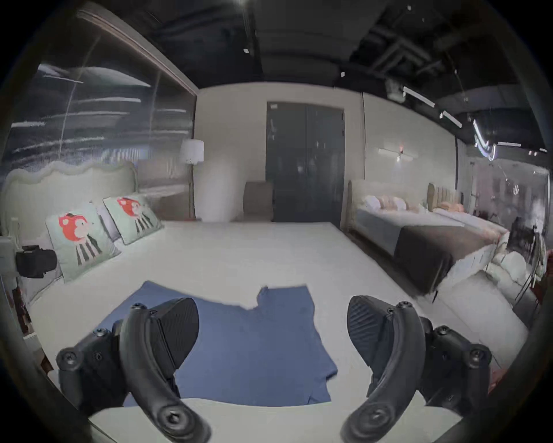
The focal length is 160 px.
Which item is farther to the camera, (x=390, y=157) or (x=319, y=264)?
(x=390, y=157)

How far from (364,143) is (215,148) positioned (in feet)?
9.262

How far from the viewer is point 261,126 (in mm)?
2575

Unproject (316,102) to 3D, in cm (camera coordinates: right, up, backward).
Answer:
(73.9, 222.7, -245.4)

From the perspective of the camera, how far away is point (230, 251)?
2.742 feet

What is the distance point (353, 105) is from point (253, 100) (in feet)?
6.352

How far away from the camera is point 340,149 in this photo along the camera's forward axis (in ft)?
8.839

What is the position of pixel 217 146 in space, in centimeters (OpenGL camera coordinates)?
(-106.9, 136.4, -261.7)

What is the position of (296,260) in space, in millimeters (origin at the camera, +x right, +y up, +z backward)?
(92, -180, -752)

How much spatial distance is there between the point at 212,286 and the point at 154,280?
256mm

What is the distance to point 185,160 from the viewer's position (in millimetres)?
1996

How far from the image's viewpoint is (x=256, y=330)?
14.33 inches

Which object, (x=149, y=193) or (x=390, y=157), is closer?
(x=149, y=193)

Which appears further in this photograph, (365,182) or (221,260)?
(365,182)

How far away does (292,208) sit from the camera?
9.734 ft

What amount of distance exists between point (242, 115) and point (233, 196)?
1503 mm

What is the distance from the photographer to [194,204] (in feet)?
9.215

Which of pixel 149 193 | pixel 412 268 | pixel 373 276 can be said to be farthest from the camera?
pixel 149 193

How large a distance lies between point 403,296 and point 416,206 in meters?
2.962

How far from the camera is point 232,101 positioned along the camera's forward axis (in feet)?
7.939

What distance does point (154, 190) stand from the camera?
172.2 centimetres

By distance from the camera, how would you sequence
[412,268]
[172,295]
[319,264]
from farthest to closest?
[412,268]
[319,264]
[172,295]

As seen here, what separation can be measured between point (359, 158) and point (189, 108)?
3.326m
